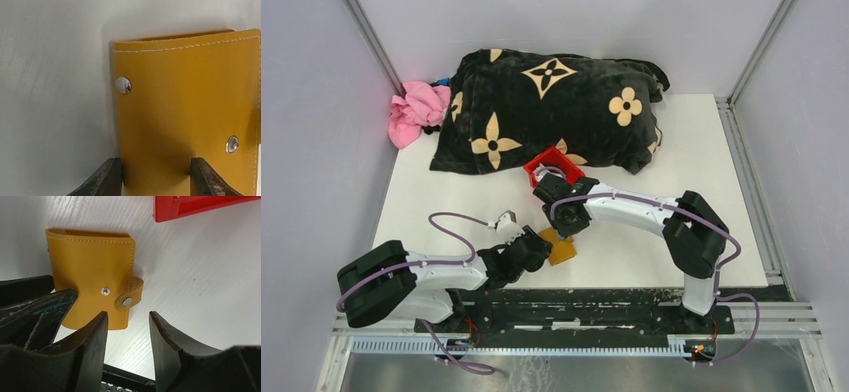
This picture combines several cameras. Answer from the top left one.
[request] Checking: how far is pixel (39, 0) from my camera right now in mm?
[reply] 125
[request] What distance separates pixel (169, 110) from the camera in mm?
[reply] 143
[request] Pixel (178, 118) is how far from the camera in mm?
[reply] 145
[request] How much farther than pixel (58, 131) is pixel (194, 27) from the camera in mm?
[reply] 29
